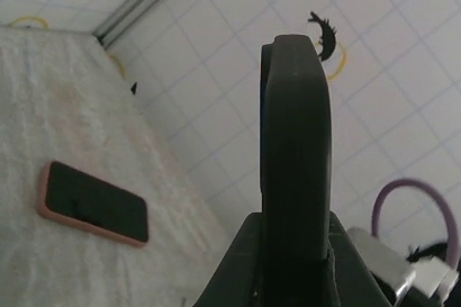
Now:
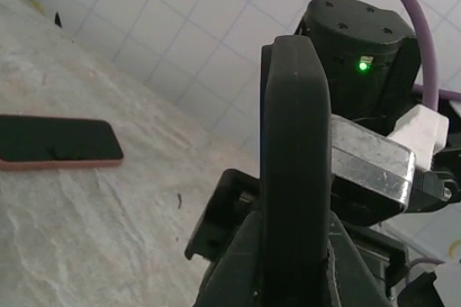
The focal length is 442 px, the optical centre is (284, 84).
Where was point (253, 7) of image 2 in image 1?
hidden
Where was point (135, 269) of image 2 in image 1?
out of view
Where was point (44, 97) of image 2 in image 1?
[100, 158]
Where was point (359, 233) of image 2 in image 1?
moved
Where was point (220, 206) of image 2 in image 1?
moved
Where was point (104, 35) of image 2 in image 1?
[168, 116]
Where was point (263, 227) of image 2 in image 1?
on the gripper
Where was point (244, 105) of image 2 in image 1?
hidden
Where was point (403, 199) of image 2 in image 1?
moved
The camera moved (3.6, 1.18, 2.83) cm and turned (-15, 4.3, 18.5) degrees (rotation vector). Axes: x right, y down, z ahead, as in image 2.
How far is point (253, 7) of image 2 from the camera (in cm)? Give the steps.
Same point in image 1: hidden, so can't triangulate
Estimated depth ~ 73.0 cm
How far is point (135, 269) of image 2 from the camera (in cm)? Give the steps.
Same point in image 1: out of view, so can't triangulate
Estimated depth ~ 45.7 cm
